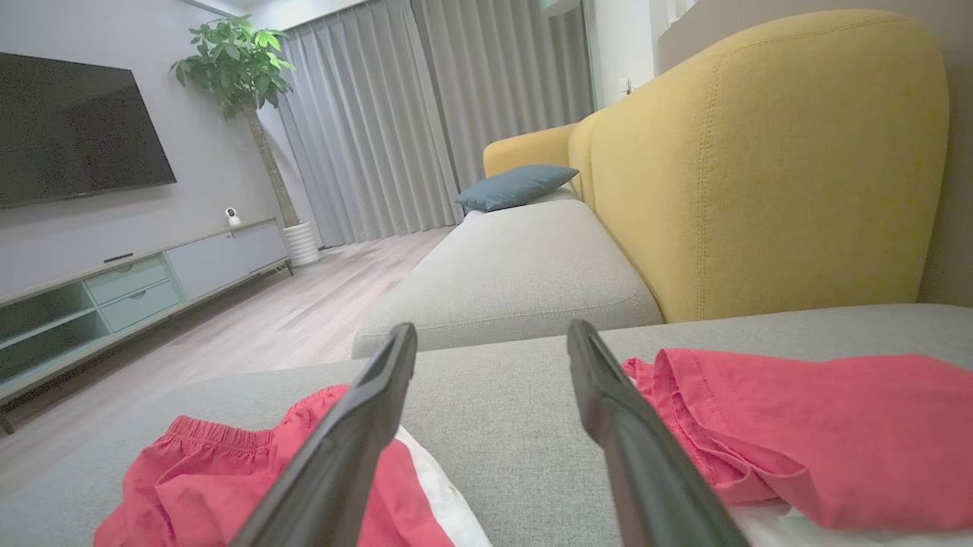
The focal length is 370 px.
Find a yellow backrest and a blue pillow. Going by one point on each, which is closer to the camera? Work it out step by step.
Yellow backrest: pixel (768, 154), depth ≈ 42.6 cm
Blue pillow: pixel (515, 187), depth ≈ 167.0 cm
Comparison: 42.6 < 167.0
Closer: yellow backrest
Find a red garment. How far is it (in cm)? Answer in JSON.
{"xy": [836, 435], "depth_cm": 18.8}
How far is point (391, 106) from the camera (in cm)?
356.6
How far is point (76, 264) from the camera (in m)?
1.954
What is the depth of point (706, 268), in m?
0.503
